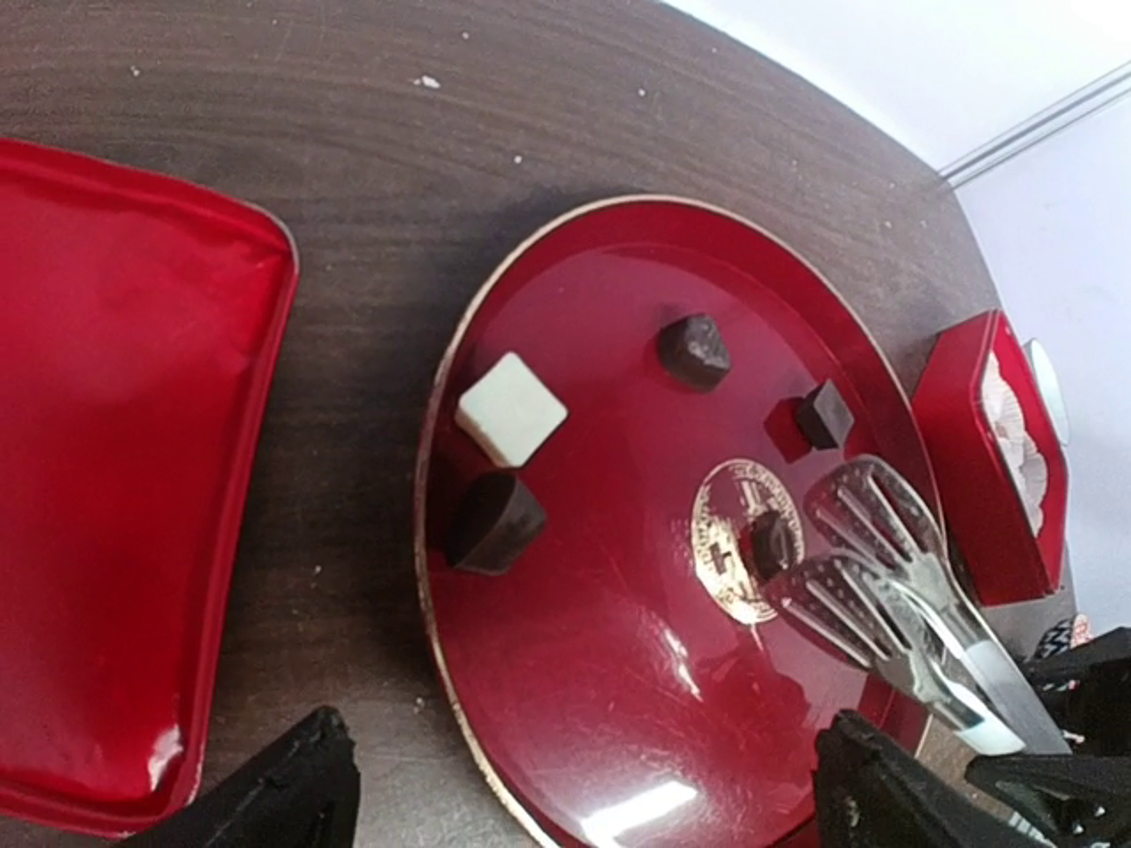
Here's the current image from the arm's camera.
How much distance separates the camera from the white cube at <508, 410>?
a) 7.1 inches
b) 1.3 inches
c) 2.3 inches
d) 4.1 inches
a
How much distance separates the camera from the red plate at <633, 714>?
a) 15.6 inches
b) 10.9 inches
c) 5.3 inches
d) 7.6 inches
d
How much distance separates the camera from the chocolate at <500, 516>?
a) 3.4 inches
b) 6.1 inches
b
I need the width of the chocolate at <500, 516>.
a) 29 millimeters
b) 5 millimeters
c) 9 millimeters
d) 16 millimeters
a
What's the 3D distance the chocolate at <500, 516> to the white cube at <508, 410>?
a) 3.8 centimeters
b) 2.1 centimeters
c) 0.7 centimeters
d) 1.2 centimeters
a
